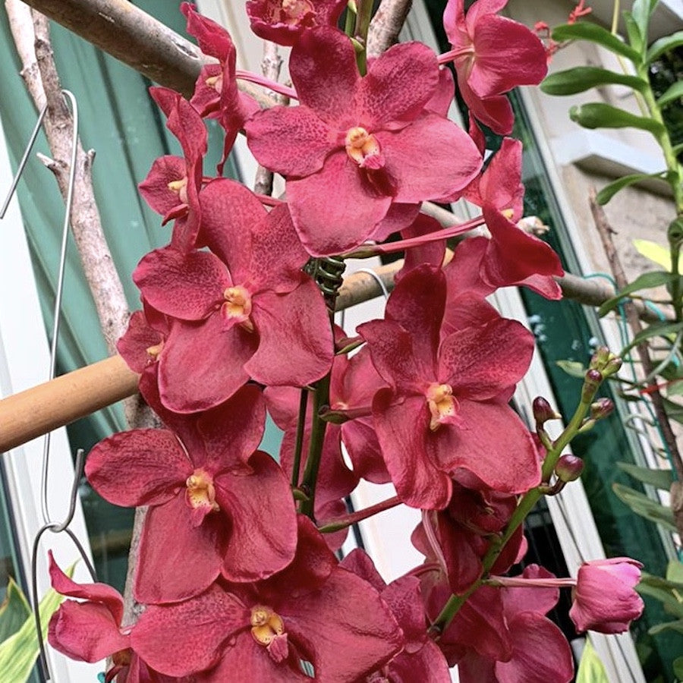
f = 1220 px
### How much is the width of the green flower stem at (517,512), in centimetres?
0.4 cm.

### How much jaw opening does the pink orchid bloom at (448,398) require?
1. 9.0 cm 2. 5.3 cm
2.

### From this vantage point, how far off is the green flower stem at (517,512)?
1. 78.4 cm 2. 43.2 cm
2.

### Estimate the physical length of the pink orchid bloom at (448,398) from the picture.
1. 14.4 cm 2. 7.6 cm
2.

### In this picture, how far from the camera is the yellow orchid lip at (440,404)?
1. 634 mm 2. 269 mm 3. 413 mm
3.

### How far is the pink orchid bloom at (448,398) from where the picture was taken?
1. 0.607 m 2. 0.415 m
2.

